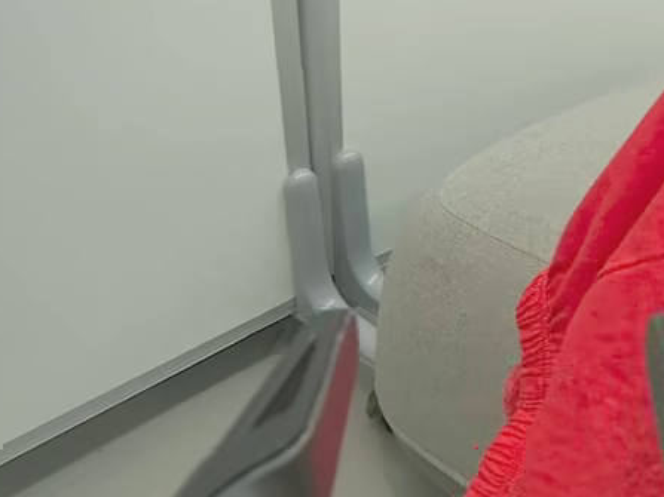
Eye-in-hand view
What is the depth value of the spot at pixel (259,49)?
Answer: 0.718 m.
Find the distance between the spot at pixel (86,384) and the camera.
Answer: 0.735 m.
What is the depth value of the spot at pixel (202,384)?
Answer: 0.857 m.
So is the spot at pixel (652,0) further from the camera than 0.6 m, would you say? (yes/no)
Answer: Yes.
